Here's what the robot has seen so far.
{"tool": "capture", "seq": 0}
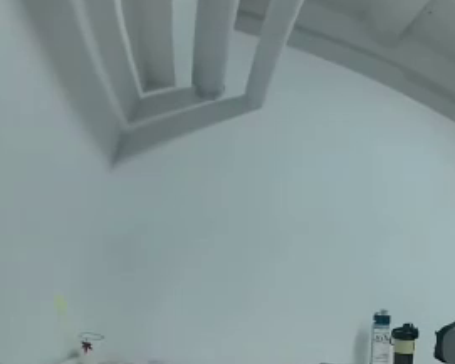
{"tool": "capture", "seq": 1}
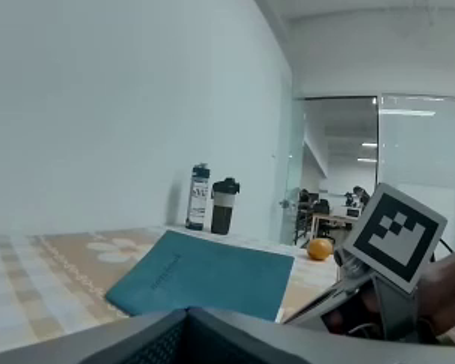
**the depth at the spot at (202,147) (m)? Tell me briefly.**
Approximately 1.043 m.

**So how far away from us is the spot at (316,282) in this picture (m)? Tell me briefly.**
Somewhere near 0.453 m.

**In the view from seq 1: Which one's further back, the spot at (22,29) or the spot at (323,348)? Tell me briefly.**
The spot at (22,29) sits farther back.

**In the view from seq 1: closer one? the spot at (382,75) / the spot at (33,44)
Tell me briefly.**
The spot at (33,44), I think.

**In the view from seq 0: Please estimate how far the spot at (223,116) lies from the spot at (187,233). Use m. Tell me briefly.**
Close to 0.543 m.

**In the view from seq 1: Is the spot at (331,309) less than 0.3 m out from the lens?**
yes

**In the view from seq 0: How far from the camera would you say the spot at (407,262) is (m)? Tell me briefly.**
Roughly 0.941 m from the viewpoint.

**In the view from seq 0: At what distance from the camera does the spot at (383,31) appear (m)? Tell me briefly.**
Its depth is about 1.761 m.

